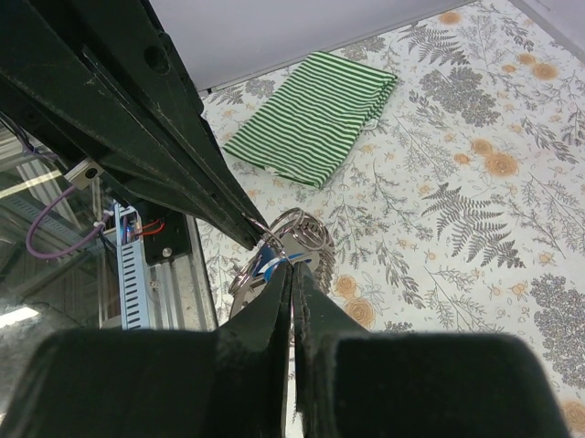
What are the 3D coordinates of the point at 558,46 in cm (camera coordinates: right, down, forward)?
(46.6, -31.3, 62.7)

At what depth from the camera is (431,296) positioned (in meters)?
0.46

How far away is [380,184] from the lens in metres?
0.55

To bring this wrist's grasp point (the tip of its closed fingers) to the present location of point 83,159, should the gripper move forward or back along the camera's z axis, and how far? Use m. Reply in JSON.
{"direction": "forward", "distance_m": 0.023}

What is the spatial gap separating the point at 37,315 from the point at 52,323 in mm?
34

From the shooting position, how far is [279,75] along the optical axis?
700mm

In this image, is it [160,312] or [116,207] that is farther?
[116,207]

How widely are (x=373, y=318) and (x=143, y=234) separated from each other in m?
0.37

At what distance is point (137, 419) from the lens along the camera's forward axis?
1.17 inches

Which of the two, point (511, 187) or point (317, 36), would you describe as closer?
point (511, 187)

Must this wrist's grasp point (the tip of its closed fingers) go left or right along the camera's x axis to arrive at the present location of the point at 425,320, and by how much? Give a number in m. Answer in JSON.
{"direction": "right", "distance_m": 0.163}

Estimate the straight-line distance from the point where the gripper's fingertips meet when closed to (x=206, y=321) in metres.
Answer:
0.38

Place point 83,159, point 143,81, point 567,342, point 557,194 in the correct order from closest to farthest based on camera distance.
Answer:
point 143,81, point 83,159, point 567,342, point 557,194

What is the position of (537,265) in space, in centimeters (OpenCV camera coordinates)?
(31.2, 5.4, 45.6)

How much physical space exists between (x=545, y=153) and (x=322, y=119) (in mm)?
346

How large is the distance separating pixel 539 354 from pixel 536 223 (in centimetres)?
17.5

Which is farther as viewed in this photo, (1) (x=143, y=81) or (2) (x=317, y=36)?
(2) (x=317, y=36)

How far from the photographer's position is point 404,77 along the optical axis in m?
0.65

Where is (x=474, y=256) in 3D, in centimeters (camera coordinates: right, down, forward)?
(23.9, 4.5, 47.4)

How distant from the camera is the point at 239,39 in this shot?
0.71 m

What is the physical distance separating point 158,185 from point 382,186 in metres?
0.42

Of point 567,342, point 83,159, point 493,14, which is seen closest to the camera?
point 83,159

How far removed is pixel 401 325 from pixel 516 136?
1.163 feet

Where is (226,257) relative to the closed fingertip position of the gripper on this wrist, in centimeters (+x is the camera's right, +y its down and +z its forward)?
(-10.2, 3.3, 38.0)

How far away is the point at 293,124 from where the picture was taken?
2.023ft

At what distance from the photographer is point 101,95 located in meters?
0.12

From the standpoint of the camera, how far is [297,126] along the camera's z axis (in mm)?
613
